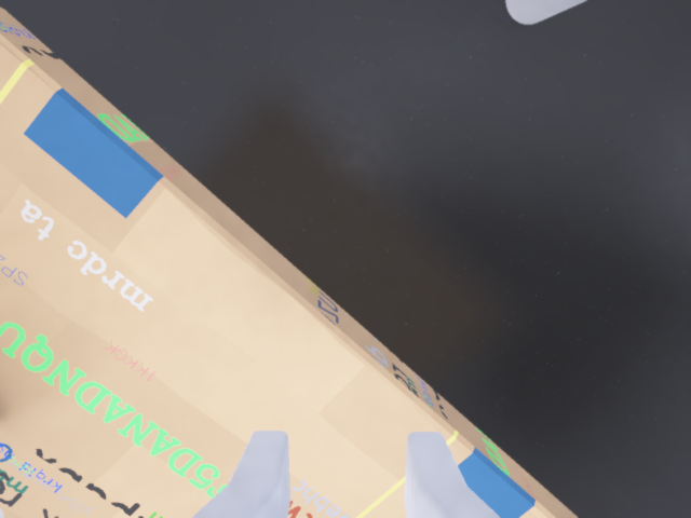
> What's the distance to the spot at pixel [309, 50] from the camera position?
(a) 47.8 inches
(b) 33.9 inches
(b)
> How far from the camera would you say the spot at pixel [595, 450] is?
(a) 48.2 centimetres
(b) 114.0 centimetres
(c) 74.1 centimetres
(b)
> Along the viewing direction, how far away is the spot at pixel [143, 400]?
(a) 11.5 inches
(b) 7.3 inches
(b)
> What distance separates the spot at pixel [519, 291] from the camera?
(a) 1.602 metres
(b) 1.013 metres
(b)
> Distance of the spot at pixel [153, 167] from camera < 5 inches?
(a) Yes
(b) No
(b)
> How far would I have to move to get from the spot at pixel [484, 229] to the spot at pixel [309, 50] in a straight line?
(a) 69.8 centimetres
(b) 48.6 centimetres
(b)
